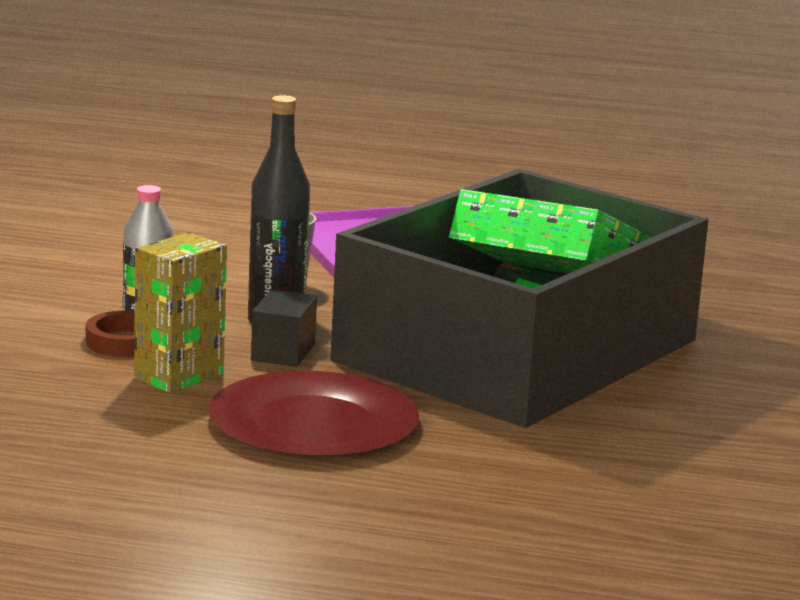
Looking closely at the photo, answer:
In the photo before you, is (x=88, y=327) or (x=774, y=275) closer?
(x=88, y=327)

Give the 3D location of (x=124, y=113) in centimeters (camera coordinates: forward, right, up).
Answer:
(370.0, -48.1, 32.6)

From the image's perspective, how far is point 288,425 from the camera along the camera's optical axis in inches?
97.59

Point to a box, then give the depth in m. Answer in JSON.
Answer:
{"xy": [283, 327], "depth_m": 2.643}

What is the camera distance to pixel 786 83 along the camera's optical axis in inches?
163.36

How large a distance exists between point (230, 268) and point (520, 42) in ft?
5.022

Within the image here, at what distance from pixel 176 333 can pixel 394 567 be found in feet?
1.670

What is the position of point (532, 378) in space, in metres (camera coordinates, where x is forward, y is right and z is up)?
(2.500, 0.156, -0.093)

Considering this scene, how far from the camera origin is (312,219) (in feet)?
9.438

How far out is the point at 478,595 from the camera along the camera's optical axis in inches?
83.59

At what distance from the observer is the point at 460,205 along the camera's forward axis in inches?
109.63

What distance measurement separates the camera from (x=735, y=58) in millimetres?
4322

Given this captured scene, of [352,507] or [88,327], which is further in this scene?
[88,327]

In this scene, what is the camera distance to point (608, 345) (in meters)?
2.629

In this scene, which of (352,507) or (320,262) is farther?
(320,262)

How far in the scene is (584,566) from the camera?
219.4 centimetres

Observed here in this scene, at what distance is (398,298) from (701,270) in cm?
44.3

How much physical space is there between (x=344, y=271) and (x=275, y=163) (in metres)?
0.186
